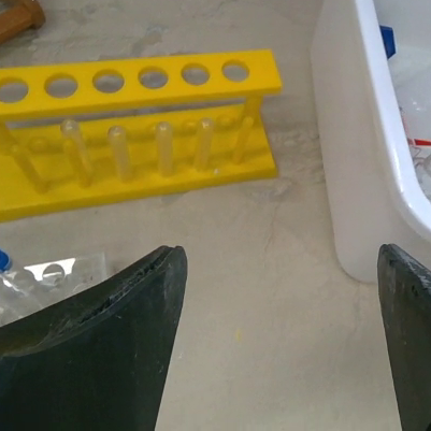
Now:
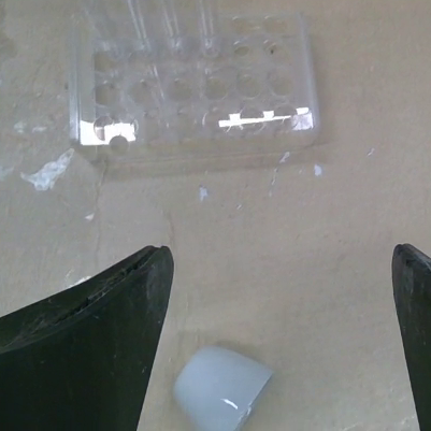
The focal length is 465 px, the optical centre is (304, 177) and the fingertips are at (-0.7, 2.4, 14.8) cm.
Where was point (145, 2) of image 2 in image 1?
out of view
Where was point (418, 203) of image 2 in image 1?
[222, 396]
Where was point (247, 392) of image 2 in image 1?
out of view
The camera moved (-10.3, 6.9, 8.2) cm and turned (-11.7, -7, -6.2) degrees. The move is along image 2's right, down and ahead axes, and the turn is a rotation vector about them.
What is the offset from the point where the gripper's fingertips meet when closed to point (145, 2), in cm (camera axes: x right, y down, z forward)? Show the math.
In image 1: out of view, so can't triangulate
Depth by eye ≈ 22.8 cm
Right of the camera = (x - centre x) × depth / focal length = (145 - 304) × 22.8 / 465 = -7.8 cm
Down from the camera = (y - centre y) × depth / focal length = (2 - 177) × 22.8 / 465 = -8.6 cm
Offset = (right, down, depth) - fingertips = (-7.8, -8.6, 22.8) - (-0.7, 2.4, 14.8) = (-7.1, -11.0, 8.0) cm
Between the fingers? no
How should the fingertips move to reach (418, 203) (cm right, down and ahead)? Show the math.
In image 1: (222, 396)
Lens distortion: small
Corrected for the turn = (222, 396) rotated by (11.7, 7, 6.2) degrees = (267, 280)
Disparity in x = 267 - 418 = -151 px
Pixels from centre = 267 - 304 = -37 px
Depth = (focal length × move right - pixels from centre × move ahead) / disparity = (465 × (-10.3) - (-37) × 8.2) / (-151) = (-4789.5 - (-303.4)) / (-151) = -4486.1 / (-151) = 29.7 cm
Right of the camera = (x - centre x) × depth / focal length = (418 - 304) × 29.7 / 465 = 7.3 cm
Down from the camera = (y - centre y) × depth / focal length = (203 - 177) × 29.7 / 465 = 1.7 cm
Offset = (right, down, depth) - fingertips = (7.3, 1.7, 29.7) - (-0.7, 2.4, 14.8) = (8.0, -0.7, 14.9) cm
Between the fingers? no
